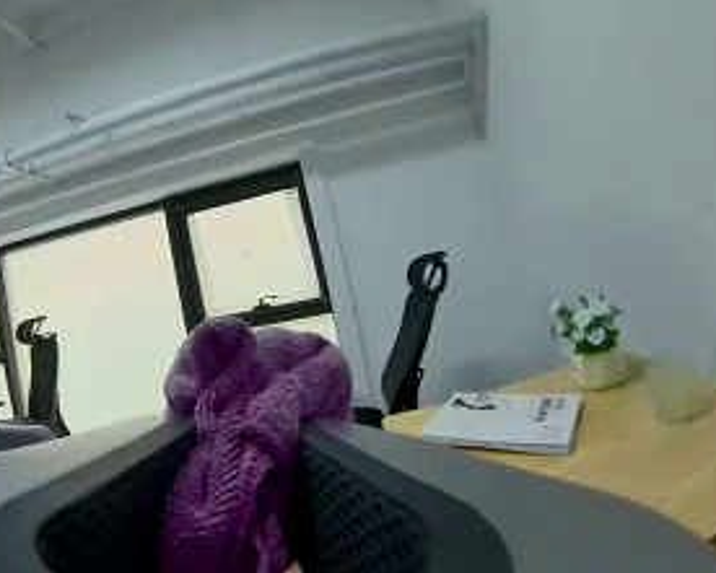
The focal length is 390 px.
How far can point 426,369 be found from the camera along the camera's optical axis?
2.223 m

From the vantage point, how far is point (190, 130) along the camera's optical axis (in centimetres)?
198.6

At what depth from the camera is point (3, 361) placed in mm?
2322

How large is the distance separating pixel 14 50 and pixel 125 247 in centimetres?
177.3

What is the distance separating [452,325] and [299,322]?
925 mm

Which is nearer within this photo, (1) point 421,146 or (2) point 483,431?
(2) point 483,431

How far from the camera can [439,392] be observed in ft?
7.318

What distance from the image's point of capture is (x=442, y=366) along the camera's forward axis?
221.7cm

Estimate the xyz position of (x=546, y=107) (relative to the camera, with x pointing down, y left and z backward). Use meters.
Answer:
(-0.697, -0.804, -1.509)

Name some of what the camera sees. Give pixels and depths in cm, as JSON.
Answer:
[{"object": "purple knitted cloth", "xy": [237, 488], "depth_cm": 8.5}]

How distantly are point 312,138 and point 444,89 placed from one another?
845mm

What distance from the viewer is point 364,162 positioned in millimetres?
2183

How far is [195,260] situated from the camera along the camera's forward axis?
2457mm

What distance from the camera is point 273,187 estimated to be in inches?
94.13

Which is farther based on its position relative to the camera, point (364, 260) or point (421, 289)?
point (364, 260)

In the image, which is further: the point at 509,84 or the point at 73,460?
the point at 509,84

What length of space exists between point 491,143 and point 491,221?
43.2 centimetres

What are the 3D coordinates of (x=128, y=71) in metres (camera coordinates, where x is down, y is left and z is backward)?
(-1.317, 1.352, -1.868)
